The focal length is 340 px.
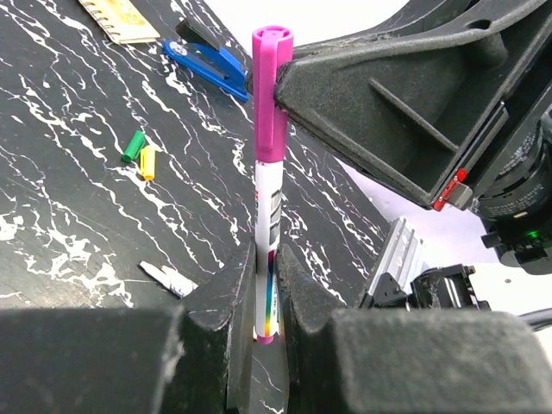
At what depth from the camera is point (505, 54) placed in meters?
0.129

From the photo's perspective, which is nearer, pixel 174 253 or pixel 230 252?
pixel 174 253

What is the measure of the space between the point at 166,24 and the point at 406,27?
20.36 inches

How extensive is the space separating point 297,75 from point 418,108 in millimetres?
60

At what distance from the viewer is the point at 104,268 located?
11.80 inches

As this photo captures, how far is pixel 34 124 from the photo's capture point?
0.324 m

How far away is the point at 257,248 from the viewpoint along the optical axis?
139 mm

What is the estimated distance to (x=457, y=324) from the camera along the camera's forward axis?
0.033 m

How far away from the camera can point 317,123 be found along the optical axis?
11.1cm

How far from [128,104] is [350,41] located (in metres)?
0.357

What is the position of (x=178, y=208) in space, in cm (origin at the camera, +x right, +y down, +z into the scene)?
(-10.3, -0.1, 38.1)

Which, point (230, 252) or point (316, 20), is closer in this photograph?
point (230, 252)

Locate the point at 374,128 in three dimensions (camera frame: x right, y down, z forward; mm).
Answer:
(39, -30, 126)

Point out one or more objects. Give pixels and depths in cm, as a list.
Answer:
- purple cap (269, 95): 10.4 cm
- white-barrelled pen (267, 207): 12.6 cm
- yellow cap (147, 161): 37.5 cm
- green cap (133, 146): 37.2 cm

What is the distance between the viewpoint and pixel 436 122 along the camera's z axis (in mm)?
141

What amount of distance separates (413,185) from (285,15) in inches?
24.62

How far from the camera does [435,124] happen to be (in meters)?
0.141

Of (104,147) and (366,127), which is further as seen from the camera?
(104,147)
